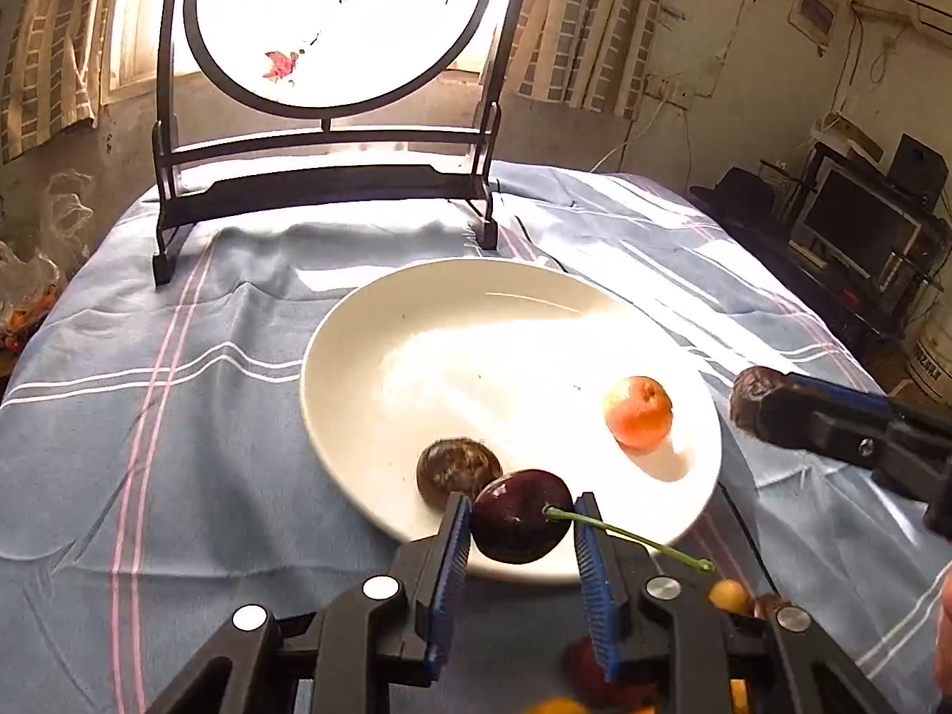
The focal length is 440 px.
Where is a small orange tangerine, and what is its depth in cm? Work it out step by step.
Position in the image: (639, 413)
Edges: (617, 381), (660, 444)
Span in the image = √((660 - 617)² + (444 - 381)²) = 76 px
True span ≈ 4.6 cm
Distance = focal length · true span / span in the image = 440 · 4.6 / 76 = 26.6 cm
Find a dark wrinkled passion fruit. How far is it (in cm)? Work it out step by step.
Position in the image: (458, 469)
Edges: (417, 485), (494, 454)
Span in the image = √((494 - 417)² + (485 - 454)²) = 83 px
True span ≈ 4.0 cm
Distance = focal length · true span / span in the image = 440 · 4.0 / 83 = 21.2 cm
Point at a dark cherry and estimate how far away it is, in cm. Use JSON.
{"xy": [520, 517], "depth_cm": 11.4}
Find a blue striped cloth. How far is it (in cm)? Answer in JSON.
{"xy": [171, 431], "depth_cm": 19.8}
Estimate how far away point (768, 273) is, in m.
0.556
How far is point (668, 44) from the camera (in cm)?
92.1
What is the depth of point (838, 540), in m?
0.249
